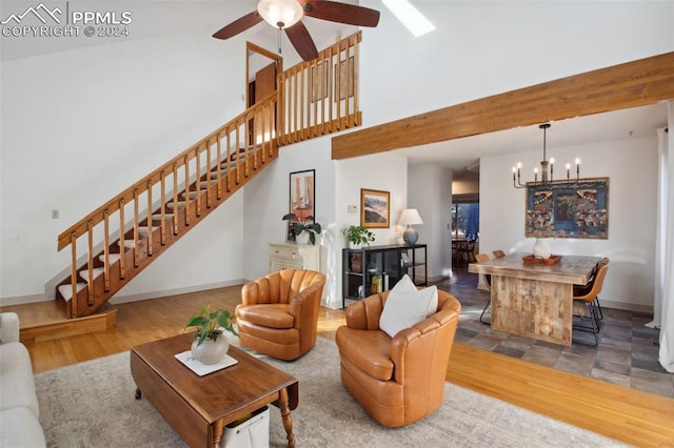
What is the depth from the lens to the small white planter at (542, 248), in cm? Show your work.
Edges: (542, 238), (542, 258)
True size across the view ~ 27.5 cm
Apparent size = 258 - 238 = 20 px
Focal length ~ 330 px
Depth = focal length * true size / apparent size = 330 * 27.5 / 20 = 453.8 cm
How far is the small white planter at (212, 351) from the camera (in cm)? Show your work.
Edges: (190, 349), (228, 349)
True size across the view ~ 23.8 cm
Apparent size = 228 - 190 = 38 px
Depth = focal length * true size / apparent size = 330 * 23.8 / 38 = 206.7 cm
